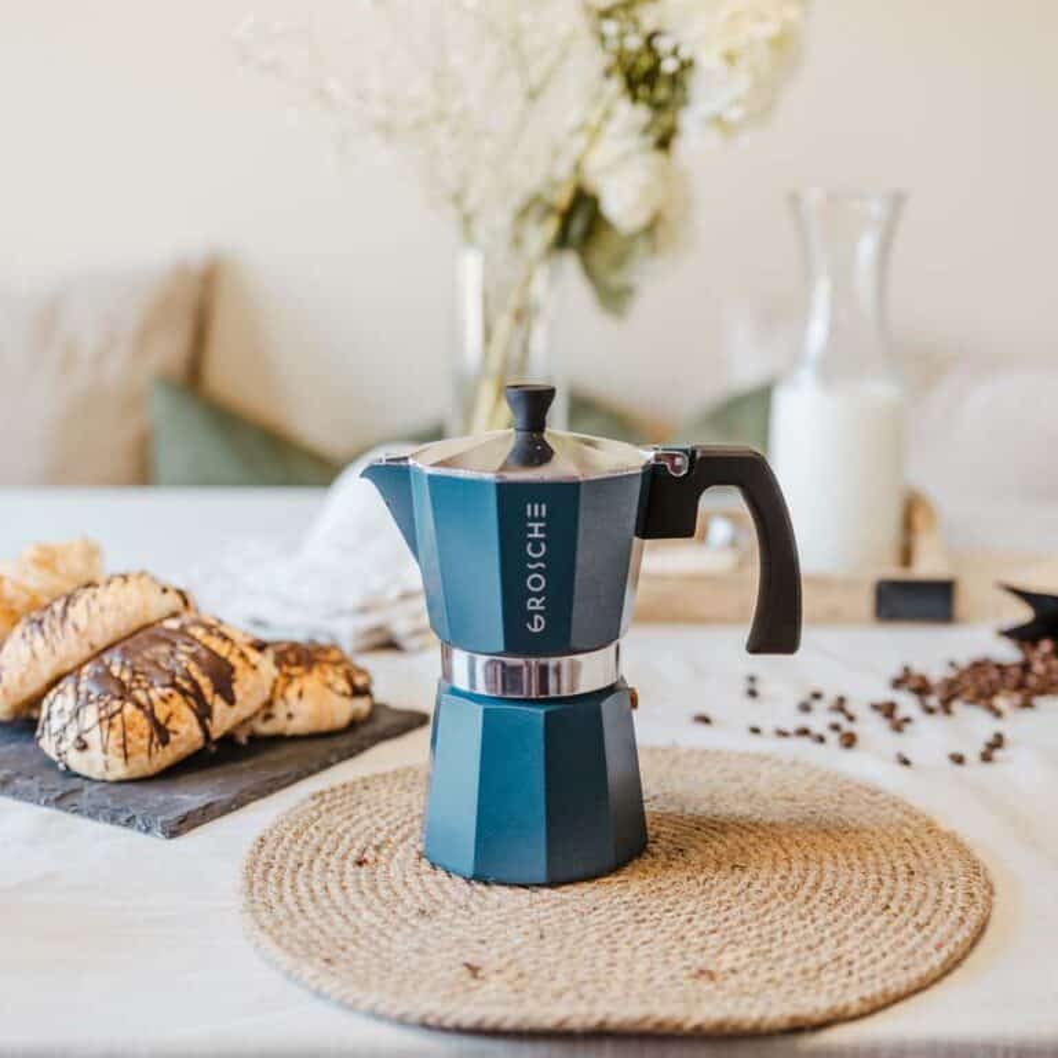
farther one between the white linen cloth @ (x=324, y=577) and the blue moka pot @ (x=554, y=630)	white linen cloth
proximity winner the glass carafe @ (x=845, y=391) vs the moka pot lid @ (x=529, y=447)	moka pot lid
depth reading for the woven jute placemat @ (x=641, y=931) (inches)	36
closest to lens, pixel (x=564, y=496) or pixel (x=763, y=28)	pixel (x=564, y=496)
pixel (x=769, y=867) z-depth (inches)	38
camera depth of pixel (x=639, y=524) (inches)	38
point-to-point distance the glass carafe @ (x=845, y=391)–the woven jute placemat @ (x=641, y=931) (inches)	25
